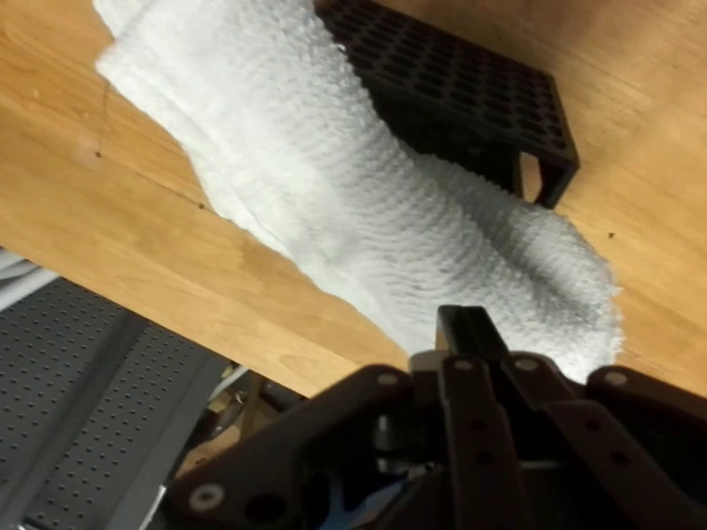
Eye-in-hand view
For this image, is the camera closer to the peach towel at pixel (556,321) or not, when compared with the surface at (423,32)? Peach towel not found
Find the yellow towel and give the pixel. Yellow towel not found
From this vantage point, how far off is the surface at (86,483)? 36.9 inches
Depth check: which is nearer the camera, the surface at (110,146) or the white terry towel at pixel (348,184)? The white terry towel at pixel (348,184)
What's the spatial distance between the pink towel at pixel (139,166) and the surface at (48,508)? Not visible
